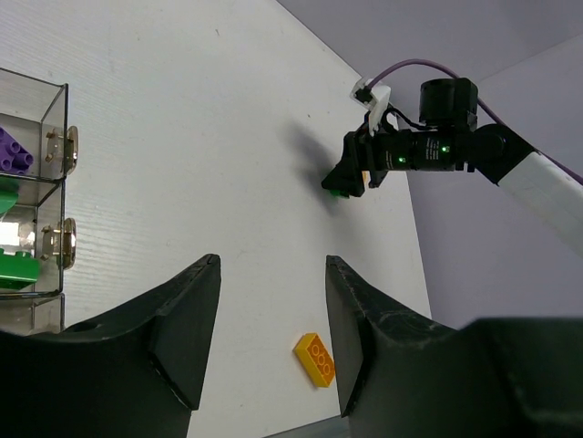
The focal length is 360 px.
Rotating the image by a full turn, which half holds the green lego at (19,268), left or right? left
If a sheet slid horizontally across the camera's lens and covered the yellow brick at (311,350) before the purple lego at (16,160), which side did it come in from, right or left? right
Looking from the camera, where would a wedge on the green lego at (19,268) stop it from drifting sideways into the yellow brick at (311,350), right or left? right
Relative to the purple lego at (16,160), which way, right or left in the camera view, is the gripper's sideways misalignment? right
